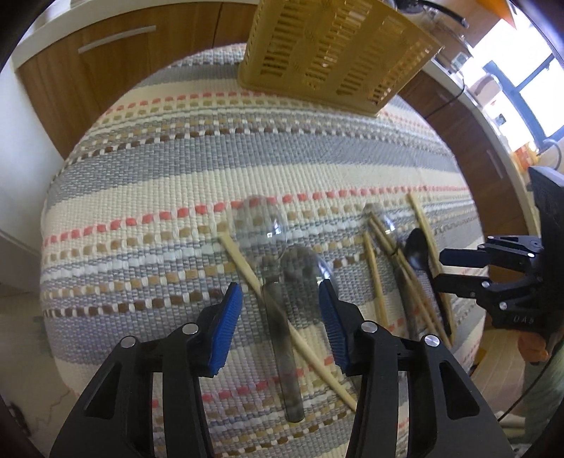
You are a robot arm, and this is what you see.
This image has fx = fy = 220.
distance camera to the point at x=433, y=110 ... 58 cm
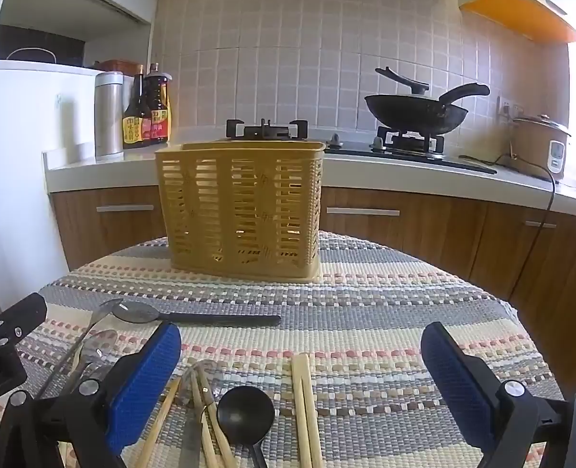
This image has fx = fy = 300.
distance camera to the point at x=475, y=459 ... 12 cm
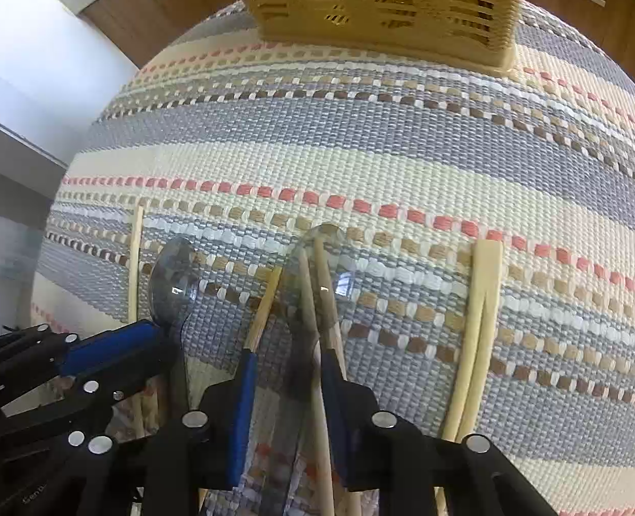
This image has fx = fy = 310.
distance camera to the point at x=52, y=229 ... 22 cm
